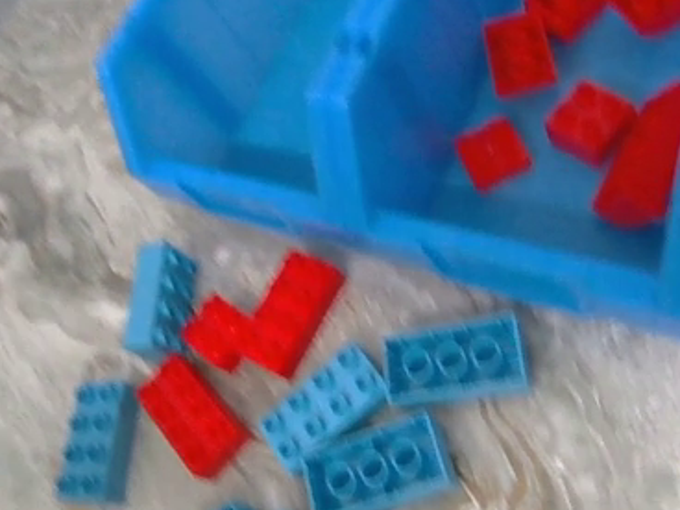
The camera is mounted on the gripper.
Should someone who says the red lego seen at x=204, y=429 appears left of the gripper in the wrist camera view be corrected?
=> No
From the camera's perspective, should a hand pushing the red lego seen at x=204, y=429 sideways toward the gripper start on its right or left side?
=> Left
